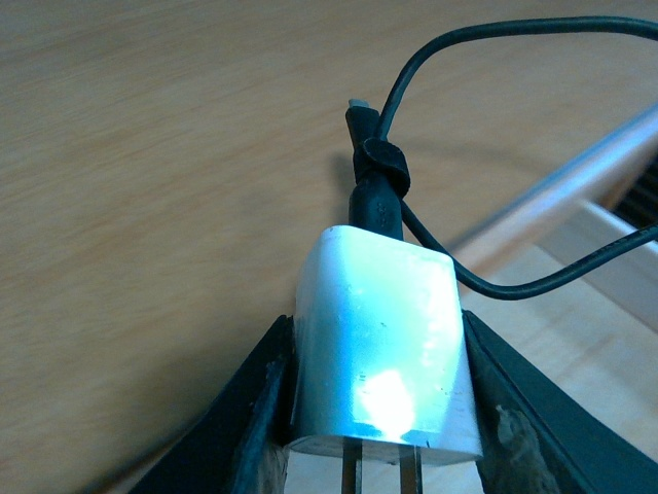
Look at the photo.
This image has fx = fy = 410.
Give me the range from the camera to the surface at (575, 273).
It's about 13.4 cm away.
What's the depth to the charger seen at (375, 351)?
That's 7.7 cm.
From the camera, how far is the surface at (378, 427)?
Its depth is about 7.1 cm.
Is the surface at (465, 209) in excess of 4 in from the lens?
yep
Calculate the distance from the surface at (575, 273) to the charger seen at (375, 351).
Roughly 9.2 cm.
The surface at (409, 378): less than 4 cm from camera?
nope
